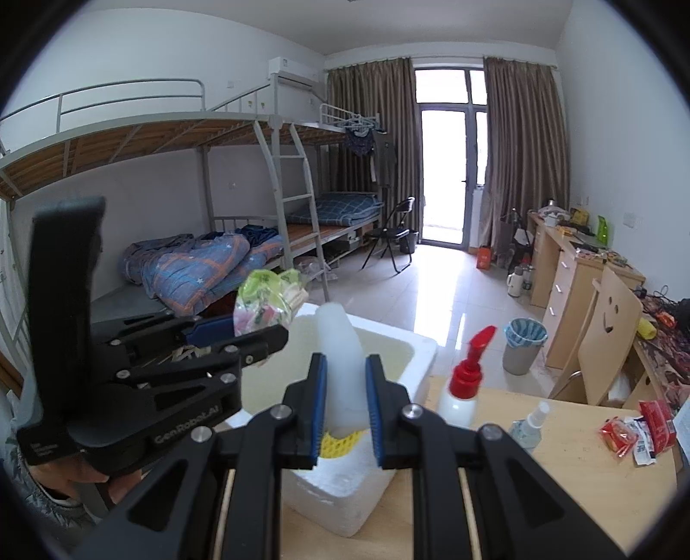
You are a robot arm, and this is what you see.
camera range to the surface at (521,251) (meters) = 2.3
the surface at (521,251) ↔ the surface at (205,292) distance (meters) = 2.8
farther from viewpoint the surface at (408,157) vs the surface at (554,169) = surface at (408,157)
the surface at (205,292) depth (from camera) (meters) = 1.2
